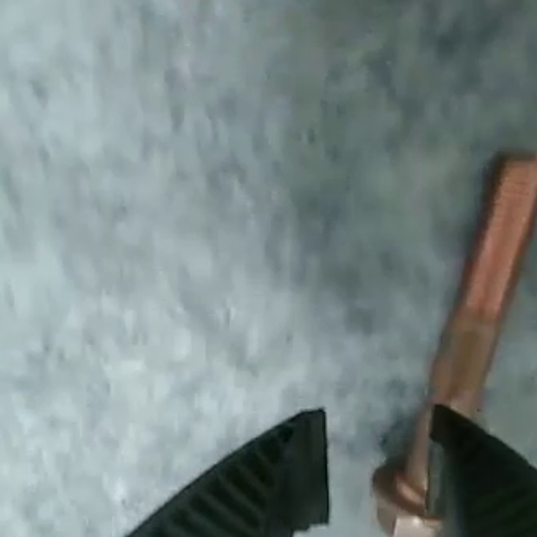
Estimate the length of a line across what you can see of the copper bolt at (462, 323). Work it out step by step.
Real size ≈ 7.5 cm
Endpoints: (396, 536), (516, 155)
Apparent size = √((516 − 396)² + (536 − 155)²) = 399 px
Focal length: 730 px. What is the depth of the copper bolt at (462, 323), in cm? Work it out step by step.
Depth = focal length × real size ÷ apparent size = 730 × 7.5 ÷ 399 = 13.7 cm
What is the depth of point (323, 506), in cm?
12.0
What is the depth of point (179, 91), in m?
0.123
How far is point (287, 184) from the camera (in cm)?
13.0
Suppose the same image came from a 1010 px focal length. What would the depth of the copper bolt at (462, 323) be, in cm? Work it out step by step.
Depth = focal length × real size ÷ apparent size = 1010 × 7.5 ÷ 399 = 19.0 cm
